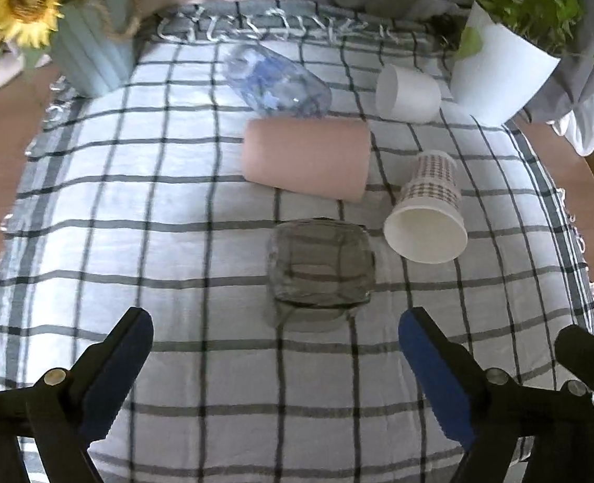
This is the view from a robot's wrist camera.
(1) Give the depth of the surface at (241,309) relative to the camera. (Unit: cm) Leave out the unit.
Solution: 25.4
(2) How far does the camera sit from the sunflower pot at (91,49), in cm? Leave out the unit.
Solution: 27.0
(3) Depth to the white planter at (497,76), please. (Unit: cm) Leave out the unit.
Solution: 31.3
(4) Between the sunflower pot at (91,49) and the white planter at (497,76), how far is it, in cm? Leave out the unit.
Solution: 50.3
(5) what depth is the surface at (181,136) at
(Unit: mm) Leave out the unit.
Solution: 322
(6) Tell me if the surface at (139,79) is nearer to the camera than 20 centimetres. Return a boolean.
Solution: False
